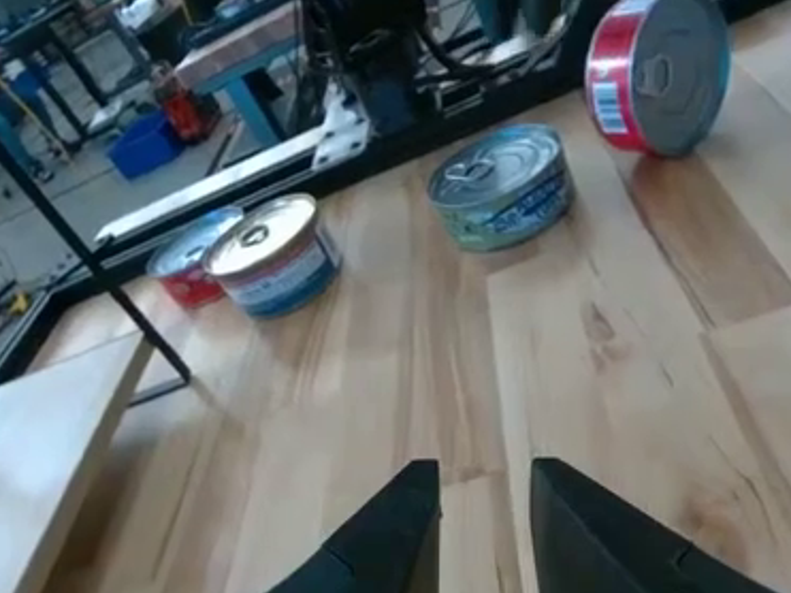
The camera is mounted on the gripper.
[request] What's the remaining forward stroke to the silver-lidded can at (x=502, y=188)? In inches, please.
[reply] approx. 12.0 inches
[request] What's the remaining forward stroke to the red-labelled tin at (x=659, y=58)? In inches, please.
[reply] approx. 11.9 inches
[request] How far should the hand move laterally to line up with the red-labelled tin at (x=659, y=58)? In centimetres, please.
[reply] right by 11.1 centimetres
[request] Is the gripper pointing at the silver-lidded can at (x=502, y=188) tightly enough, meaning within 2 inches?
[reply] yes
